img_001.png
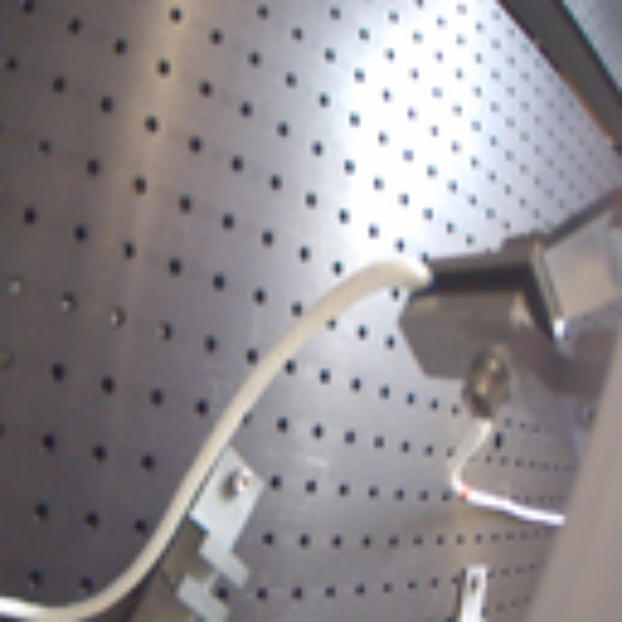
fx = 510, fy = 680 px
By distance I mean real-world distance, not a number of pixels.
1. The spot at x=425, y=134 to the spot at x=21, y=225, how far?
Close to 27.0 cm.
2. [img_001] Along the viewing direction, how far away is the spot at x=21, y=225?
Estimated at 20.3 cm.
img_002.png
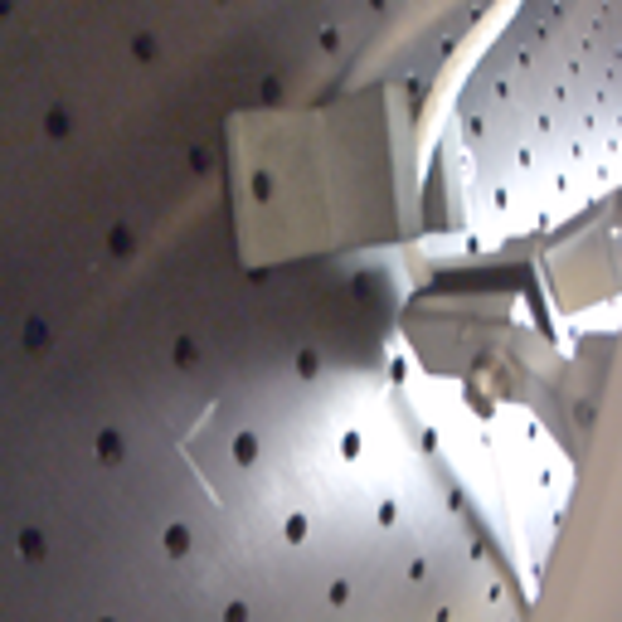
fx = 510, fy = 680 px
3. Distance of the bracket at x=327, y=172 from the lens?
The depth is 13.4 cm.
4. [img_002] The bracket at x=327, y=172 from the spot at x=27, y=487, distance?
It's about 9.4 cm.
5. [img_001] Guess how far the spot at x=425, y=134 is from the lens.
Estimated at 35.7 cm.
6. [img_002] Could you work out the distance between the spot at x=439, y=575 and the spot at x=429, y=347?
About 8.5 cm apart.
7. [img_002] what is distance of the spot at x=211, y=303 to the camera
Somewhere near 12.1 cm.
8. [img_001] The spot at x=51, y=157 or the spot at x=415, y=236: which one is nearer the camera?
The spot at x=51, y=157 is nearer the lens.
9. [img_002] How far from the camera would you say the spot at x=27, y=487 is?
9.5 cm from the camera.
